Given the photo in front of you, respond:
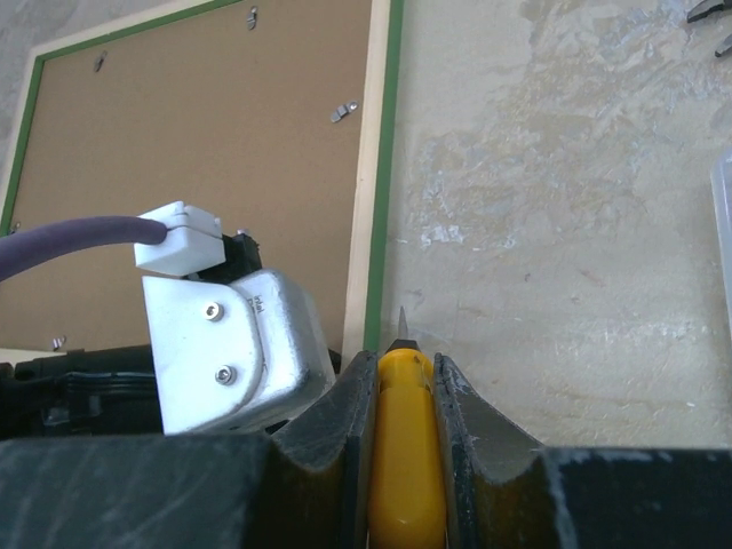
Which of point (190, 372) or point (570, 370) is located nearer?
point (190, 372)

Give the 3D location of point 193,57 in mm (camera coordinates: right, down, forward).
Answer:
(-150, -190, 453)

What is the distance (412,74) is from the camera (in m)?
0.350

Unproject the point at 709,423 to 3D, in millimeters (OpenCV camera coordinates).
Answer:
(171, 74, 228)

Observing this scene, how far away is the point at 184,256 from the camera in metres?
0.150

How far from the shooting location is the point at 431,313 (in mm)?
310

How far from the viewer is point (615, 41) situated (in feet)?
0.937

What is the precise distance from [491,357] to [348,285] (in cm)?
10.5

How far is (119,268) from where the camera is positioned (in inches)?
17.38

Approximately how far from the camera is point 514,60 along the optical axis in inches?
12.42

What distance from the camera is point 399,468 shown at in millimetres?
92

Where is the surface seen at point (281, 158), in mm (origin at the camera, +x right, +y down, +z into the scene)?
(-62, -87, 380)

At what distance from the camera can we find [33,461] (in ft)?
0.117

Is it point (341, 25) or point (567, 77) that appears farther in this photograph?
point (341, 25)

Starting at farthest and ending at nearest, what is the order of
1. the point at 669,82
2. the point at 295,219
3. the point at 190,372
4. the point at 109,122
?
the point at 109,122 > the point at 295,219 > the point at 669,82 > the point at 190,372

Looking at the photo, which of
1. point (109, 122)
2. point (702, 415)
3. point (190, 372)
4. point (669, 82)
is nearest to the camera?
point (190, 372)

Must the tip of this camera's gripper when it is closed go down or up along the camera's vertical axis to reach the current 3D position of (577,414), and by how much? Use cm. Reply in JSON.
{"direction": "down", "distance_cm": 4.8}

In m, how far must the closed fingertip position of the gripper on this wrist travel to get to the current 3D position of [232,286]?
0.058

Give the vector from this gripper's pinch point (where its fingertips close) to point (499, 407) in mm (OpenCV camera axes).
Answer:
(64, 49, 132)

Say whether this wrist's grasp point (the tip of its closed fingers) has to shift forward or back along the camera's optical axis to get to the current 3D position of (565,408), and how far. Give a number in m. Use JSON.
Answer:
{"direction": "forward", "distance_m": 0.115}

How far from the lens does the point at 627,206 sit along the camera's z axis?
0.266m

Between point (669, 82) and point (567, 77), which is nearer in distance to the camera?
point (669, 82)

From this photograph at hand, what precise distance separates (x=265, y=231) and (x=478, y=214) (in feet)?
0.518

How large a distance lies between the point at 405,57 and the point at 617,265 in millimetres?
209

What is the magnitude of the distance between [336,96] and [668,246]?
0.247 meters

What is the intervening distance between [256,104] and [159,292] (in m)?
0.286

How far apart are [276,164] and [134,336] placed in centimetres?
18.1
